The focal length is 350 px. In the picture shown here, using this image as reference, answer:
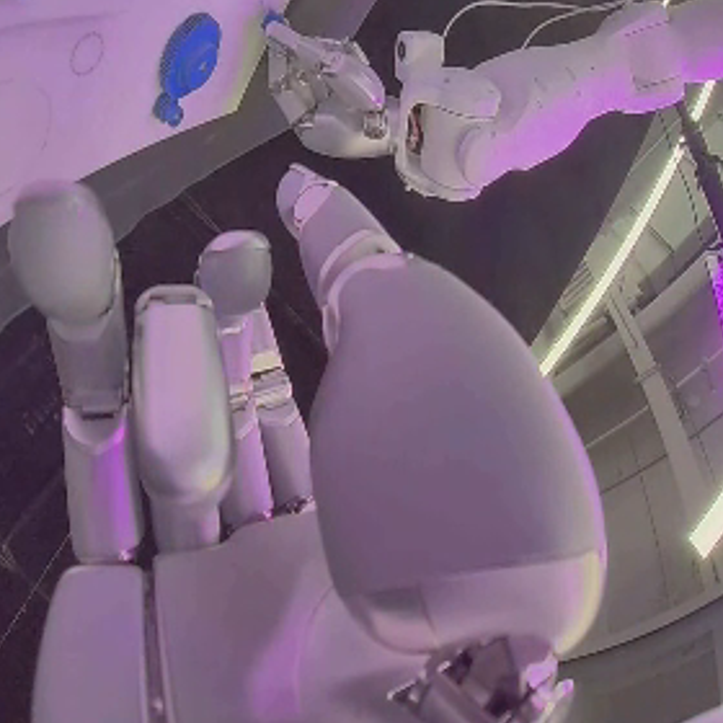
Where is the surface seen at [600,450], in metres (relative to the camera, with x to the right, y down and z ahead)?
(1.834, 0.595, 2.332)

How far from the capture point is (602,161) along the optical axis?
1063 mm

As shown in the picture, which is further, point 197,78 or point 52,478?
point 52,478

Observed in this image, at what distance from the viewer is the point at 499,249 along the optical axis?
1.10m

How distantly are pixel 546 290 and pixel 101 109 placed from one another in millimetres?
1362

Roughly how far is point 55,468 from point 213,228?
0.57 m

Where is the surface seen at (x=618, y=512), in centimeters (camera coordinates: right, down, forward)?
(187.1, 93.2, 211.0)

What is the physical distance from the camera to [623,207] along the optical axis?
286.2 centimetres

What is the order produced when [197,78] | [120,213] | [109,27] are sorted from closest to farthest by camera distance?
[109,27], [197,78], [120,213]

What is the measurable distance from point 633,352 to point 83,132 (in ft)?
9.23

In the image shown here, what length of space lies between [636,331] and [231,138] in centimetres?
267.9

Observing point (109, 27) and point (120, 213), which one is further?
point (120, 213)

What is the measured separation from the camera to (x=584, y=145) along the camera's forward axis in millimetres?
1018

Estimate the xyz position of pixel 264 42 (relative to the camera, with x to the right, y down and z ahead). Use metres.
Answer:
(-0.107, -0.287, 0.313)

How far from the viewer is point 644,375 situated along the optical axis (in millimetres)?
1948

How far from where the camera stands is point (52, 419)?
20.73 inches

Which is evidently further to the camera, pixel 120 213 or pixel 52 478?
pixel 52 478

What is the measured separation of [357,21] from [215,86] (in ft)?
1.44

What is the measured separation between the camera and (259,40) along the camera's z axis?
0.976ft

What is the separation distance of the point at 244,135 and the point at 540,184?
1010mm

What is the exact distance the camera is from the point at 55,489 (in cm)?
49.8

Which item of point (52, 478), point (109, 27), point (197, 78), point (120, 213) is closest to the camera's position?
point (109, 27)

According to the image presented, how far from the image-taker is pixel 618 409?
89.31 inches
